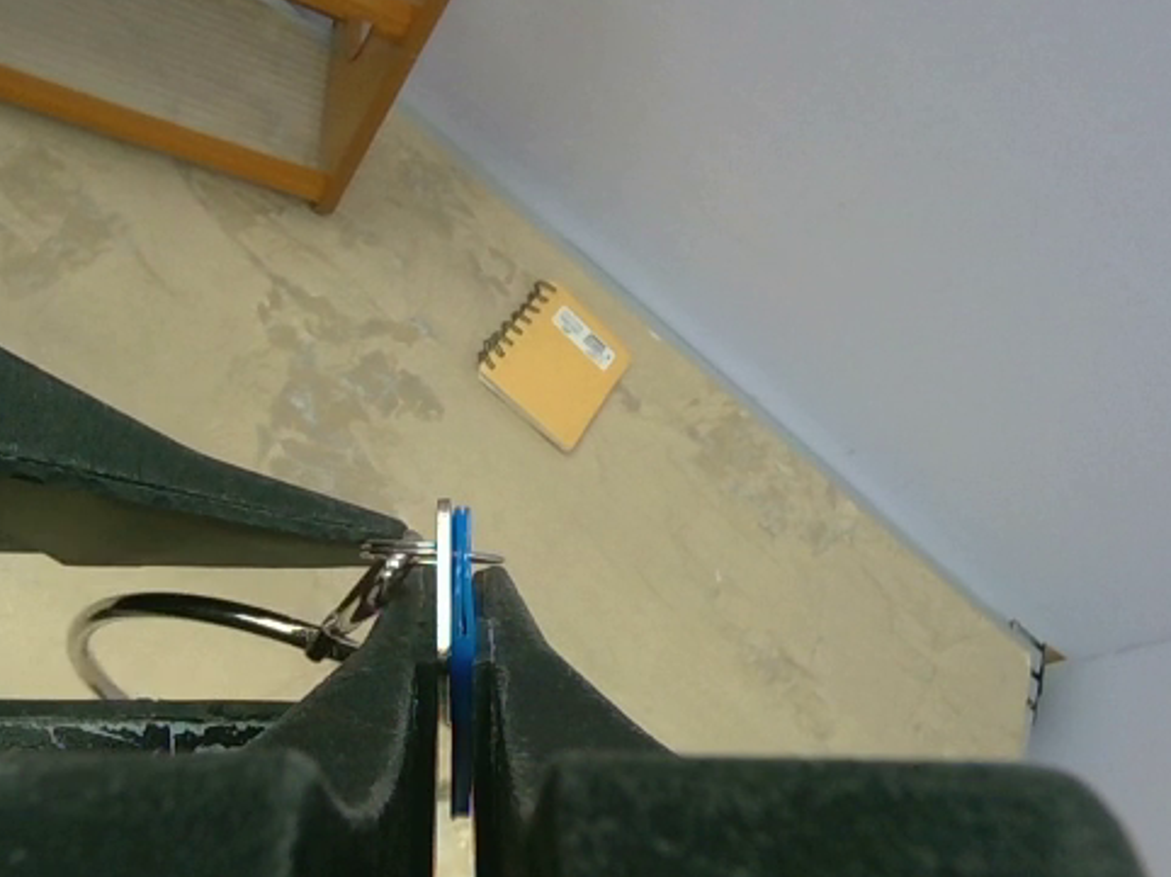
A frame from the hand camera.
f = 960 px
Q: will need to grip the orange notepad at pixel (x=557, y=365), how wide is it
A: The orange notepad at pixel (x=557, y=365): about 8.4 cm.
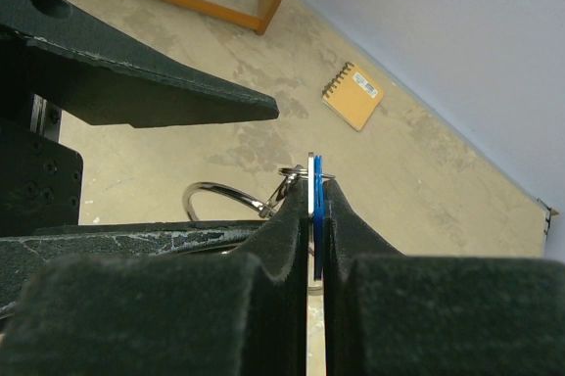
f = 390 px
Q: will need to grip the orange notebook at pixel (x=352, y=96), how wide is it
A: The orange notebook at pixel (x=352, y=96): about 8.6 cm.
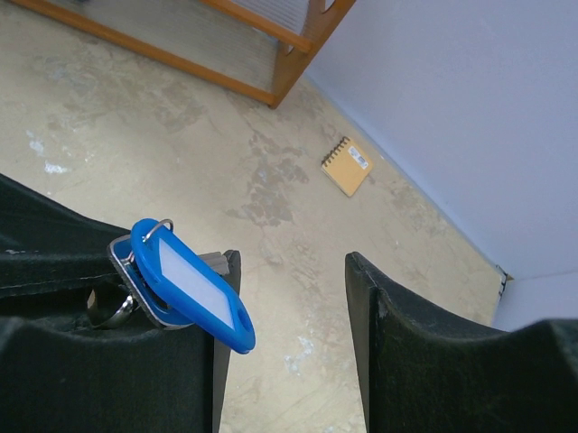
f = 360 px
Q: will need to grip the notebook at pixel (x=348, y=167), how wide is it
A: The notebook at pixel (x=348, y=167): about 8.4 cm.
